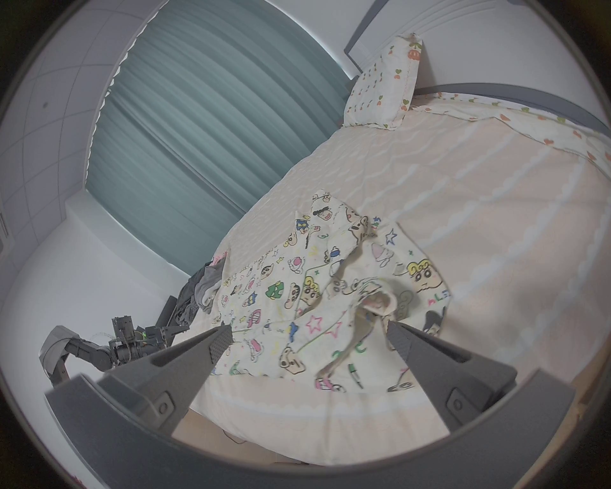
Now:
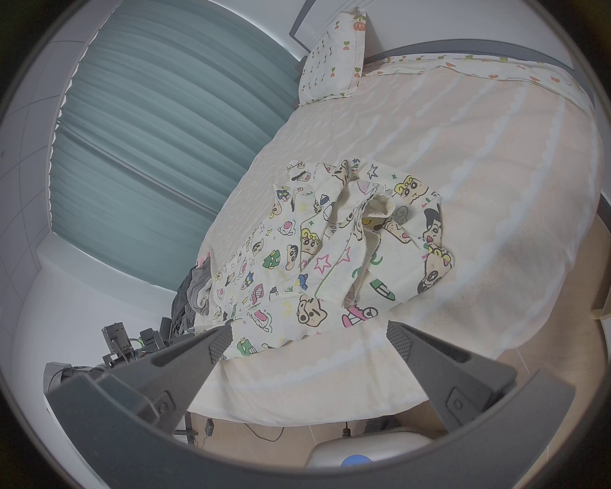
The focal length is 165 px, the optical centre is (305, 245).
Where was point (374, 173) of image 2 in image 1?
[392, 239]
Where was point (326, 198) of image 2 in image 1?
[337, 251]
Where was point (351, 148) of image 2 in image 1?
[379, 197]
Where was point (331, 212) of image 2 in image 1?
[338, 269]
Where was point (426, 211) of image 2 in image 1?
[428, 313]
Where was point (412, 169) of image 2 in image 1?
[433, 248]
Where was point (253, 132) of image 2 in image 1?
[294, 142]
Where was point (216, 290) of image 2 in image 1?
[222, 295]
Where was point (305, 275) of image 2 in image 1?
[297, 327]
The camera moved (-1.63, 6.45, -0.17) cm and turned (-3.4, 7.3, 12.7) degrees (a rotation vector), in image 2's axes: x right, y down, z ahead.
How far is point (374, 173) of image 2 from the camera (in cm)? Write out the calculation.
Match in image 1: (392, 239)
Lens distortion: too large to triangulate
Depth by eye ≈ 22.7 cm
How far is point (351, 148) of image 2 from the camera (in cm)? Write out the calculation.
Match in image 1: (379, 197)
Lens distortion: too large to triangulate
Depth by eye ≈ 30.8 cm
